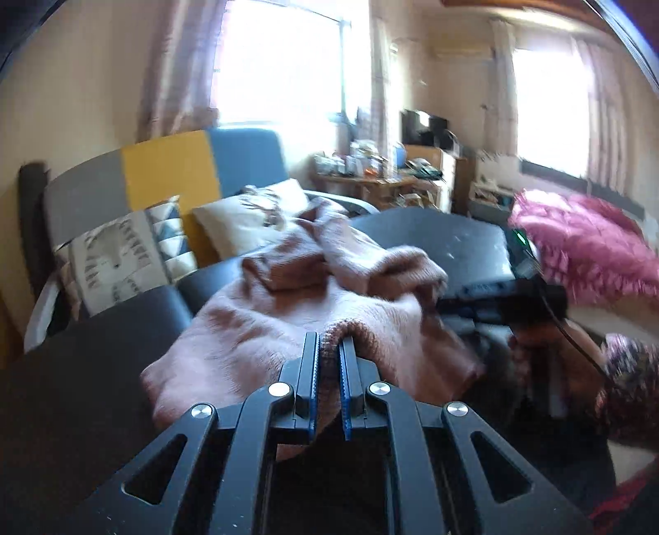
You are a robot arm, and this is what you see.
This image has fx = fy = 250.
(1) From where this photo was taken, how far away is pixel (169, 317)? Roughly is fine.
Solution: 35cm
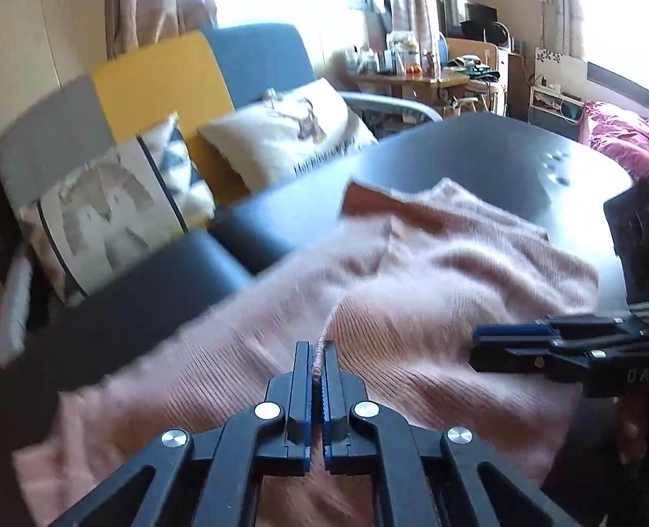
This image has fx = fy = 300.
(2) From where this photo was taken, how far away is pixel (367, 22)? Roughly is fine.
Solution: 131cm
